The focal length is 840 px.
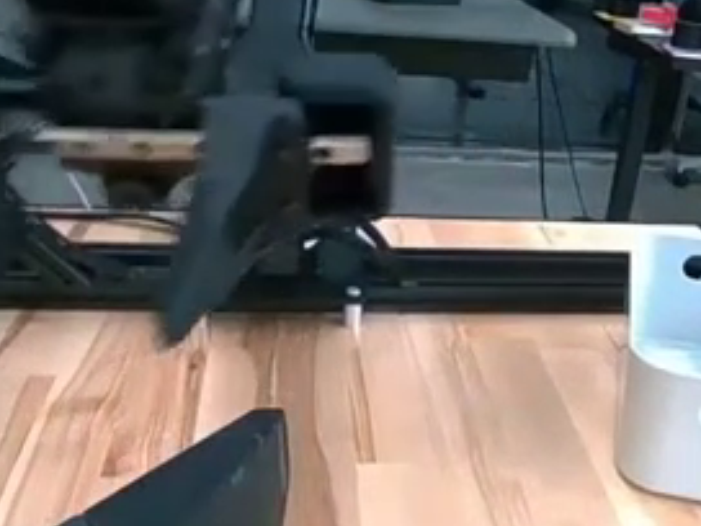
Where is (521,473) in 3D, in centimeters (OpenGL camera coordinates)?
(9.5, -11.6, -45.0)

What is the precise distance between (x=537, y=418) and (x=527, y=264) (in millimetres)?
198

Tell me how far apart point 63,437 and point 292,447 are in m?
0.124

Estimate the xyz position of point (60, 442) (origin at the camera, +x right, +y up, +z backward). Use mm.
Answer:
(-154, -97, -464)

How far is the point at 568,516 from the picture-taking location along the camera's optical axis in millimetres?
418

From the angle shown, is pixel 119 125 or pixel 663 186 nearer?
pixel 119 125

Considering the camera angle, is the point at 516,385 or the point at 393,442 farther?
the point at 516,385

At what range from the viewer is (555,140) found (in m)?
3.516

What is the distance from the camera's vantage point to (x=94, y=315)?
59.3cm

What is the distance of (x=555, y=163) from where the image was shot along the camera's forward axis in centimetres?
352.8

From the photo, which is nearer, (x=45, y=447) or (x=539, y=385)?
(x=45, y=447)

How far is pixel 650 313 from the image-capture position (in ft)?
1.871

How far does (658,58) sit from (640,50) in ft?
0.319

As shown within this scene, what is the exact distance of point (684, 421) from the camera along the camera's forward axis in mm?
407

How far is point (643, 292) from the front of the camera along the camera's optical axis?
527 mm

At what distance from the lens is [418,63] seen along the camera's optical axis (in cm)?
96.7

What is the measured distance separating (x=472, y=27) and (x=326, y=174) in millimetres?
753

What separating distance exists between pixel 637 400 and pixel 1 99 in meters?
0.322

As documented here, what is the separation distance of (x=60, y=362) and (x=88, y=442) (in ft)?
0.290

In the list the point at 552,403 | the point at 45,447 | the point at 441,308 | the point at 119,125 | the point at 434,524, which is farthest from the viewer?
the point at 441,308

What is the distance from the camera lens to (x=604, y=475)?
1.474 feet

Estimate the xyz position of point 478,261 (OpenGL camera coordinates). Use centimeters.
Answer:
(10.4, 0.1, -66.9)

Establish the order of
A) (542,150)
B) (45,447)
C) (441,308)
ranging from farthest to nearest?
(542,150), (441,308), (45,447)
